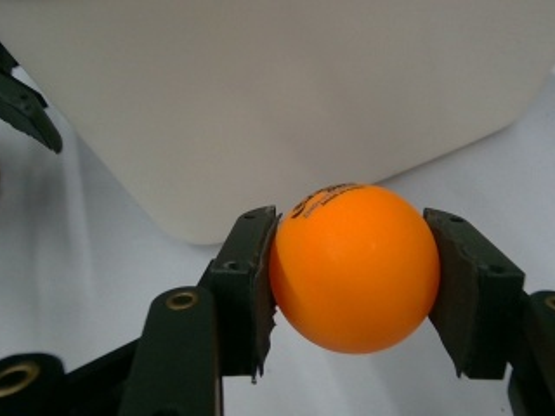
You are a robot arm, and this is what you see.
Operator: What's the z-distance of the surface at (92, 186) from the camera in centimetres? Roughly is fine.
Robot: 25 cm
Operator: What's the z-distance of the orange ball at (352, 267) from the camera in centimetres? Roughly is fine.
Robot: 6 cm
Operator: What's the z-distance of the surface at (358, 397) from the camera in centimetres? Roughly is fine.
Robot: 17 cm
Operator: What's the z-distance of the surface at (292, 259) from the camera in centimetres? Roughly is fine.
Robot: 7 cm
